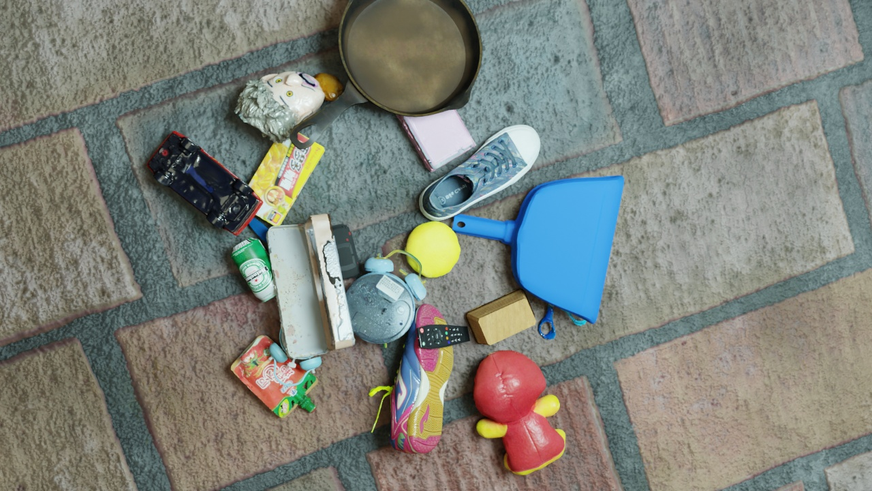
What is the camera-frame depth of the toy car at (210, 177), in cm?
99.3
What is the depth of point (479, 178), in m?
0.99
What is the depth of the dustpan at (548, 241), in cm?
104.0
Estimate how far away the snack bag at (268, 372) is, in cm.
104.0
